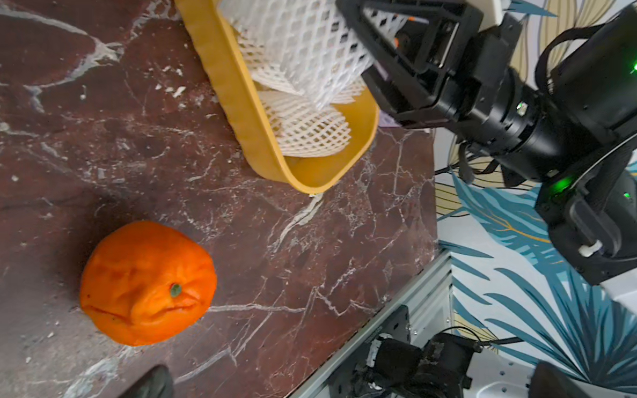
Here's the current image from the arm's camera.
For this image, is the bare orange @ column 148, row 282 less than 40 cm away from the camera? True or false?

true

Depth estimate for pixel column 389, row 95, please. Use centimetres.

approx. 25.4 cm

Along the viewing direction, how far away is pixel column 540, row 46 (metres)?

approx. 0.568 m

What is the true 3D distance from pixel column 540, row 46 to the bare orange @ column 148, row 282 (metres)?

approx. 0.654 m

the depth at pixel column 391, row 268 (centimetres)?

approx. 57.5 cm

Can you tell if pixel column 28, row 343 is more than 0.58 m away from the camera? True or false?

false

